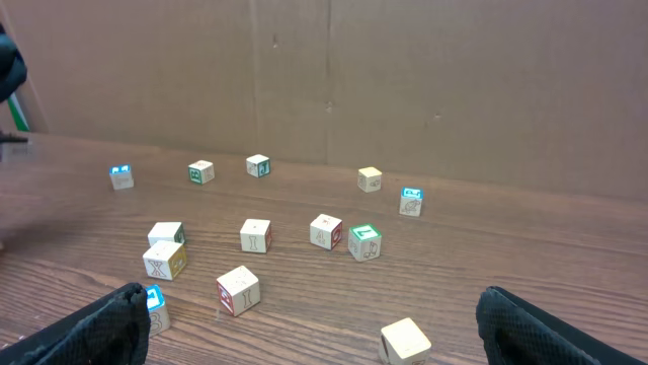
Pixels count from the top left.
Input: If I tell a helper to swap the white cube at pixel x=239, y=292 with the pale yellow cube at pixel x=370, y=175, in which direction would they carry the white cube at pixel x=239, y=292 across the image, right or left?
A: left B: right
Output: B
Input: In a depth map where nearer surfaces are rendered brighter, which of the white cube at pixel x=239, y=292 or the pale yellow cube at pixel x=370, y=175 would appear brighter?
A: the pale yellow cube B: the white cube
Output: B
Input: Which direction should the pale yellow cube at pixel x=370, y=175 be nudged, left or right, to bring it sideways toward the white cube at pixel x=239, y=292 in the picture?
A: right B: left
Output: B
